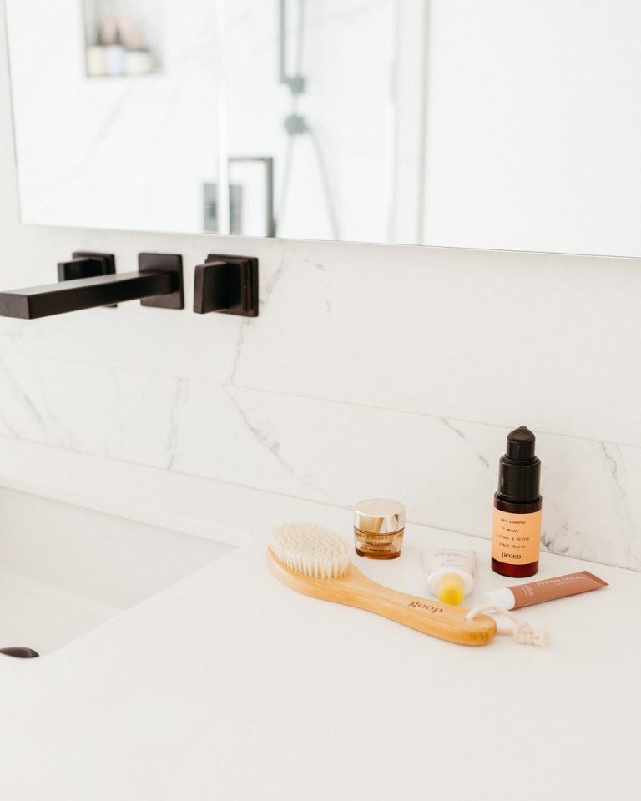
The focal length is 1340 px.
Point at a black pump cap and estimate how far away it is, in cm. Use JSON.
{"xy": [519, 468], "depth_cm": 112.8}
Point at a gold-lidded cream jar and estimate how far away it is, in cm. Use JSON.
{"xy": [379, 528], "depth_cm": 118.0}
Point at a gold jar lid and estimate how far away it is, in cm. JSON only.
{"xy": [379, 516], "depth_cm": 118.3}
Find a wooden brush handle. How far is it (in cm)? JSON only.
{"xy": [391, 604], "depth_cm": 109.1}
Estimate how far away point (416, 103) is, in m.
1.171
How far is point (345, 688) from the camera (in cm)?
100.5
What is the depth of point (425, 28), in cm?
115.2
